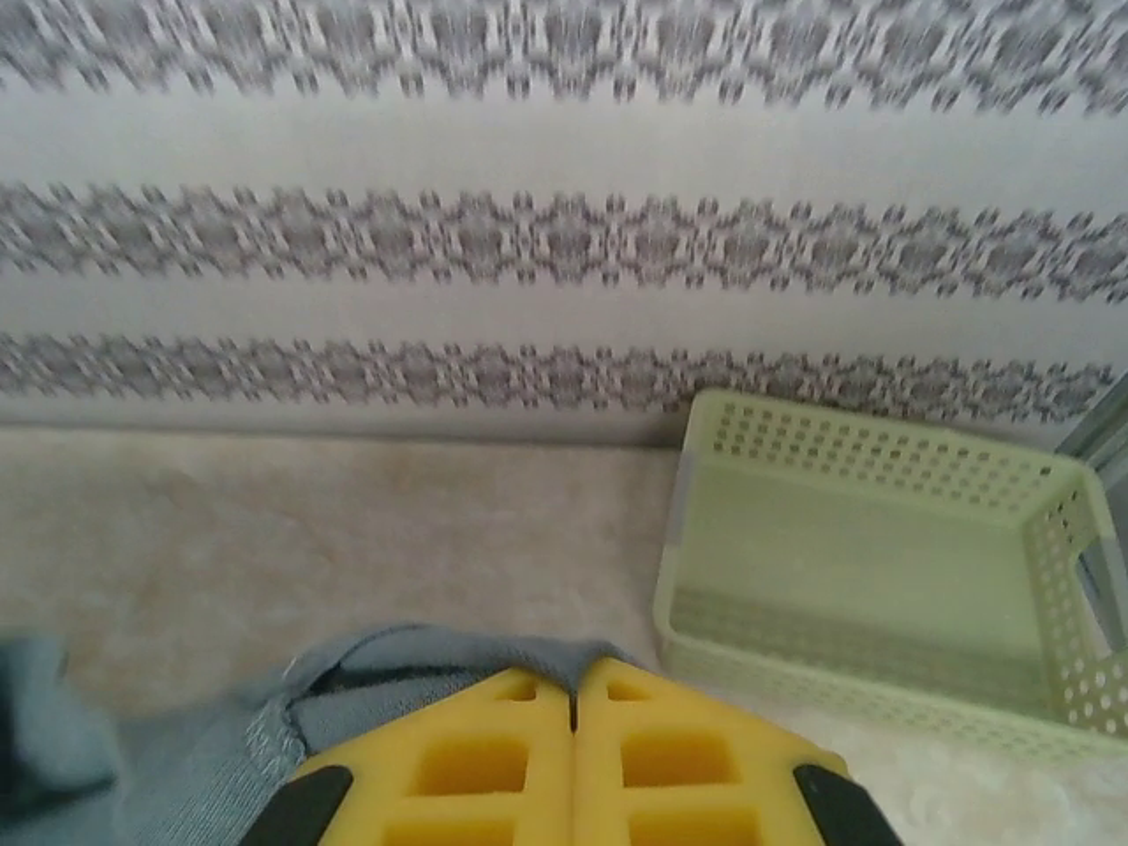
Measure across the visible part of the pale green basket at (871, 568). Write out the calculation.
Physical size ≈ 30.0 cm
Edges: (670, 520), (1092, 618)
Apparent size = √((1092 − 670)² + (618 − 520)²) = 433 px
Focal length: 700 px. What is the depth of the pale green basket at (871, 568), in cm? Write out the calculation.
Distance = focal length × physical size / apparent size = 700 × 30.0 / 433 = 48.5 cm
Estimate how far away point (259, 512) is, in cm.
56.5
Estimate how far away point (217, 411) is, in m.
0.606
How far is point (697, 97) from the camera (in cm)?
38.7
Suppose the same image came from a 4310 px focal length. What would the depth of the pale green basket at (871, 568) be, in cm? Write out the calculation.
Distance = focal length × physical size / apparent size = 4310 × 30.0 / 433 = 298.6 cm
